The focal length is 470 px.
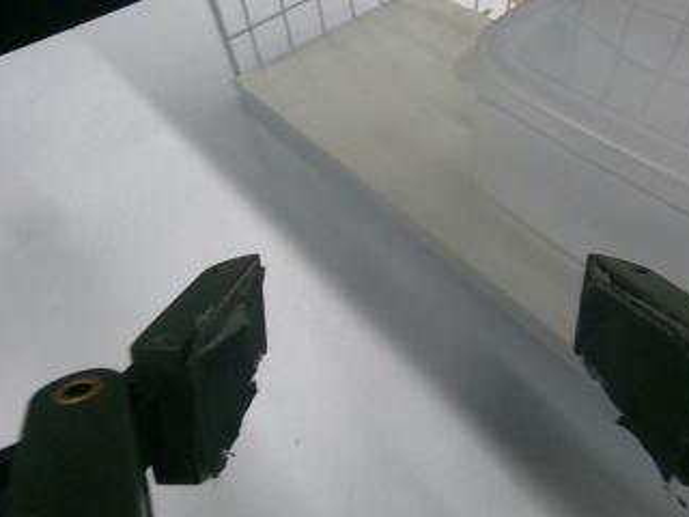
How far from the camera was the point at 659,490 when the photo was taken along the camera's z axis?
0.144 meters

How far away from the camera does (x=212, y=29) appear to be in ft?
1.142

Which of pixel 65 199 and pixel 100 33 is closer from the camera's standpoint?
pixel 65 199

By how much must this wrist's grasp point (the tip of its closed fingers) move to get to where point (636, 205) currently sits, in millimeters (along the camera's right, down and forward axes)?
(72, -23, 26)

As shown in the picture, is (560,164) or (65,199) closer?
(560,164)

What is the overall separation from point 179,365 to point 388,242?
0.155 meters

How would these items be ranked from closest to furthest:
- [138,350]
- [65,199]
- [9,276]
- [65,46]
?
[138,350], [9,276], [65,199], [65,46]

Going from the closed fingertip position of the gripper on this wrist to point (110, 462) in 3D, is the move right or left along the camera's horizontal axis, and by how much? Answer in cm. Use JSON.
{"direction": "left", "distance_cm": 4.4}

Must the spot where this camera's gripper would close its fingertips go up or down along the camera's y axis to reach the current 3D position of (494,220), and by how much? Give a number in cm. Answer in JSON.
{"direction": "up", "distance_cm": 2.3}

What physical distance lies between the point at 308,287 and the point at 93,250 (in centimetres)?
11.0

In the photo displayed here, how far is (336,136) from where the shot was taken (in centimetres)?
23.9

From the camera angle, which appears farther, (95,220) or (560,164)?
(95,220)

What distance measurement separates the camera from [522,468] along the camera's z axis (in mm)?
154

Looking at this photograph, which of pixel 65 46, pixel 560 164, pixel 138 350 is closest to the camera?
pixel 138 350

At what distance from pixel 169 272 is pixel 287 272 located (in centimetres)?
5.6

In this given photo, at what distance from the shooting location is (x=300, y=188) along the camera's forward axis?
0.243 metres

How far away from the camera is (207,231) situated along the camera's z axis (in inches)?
9.21

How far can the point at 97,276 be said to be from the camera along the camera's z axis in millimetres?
226

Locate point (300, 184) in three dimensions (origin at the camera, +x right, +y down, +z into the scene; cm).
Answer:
(-2.2, -3.8, 24.4)

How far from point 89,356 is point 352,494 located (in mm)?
123

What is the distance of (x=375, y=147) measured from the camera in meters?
0.232

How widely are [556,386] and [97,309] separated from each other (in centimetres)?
19.5

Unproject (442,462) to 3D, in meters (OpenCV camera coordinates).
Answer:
(0.034, 0.070, 0.159)

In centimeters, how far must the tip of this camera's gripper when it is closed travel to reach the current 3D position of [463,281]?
9.3

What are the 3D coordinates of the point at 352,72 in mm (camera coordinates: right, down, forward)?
(5, -108, 272)

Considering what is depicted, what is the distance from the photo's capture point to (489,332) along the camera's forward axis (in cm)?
18.3

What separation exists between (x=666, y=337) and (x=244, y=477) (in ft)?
0.469
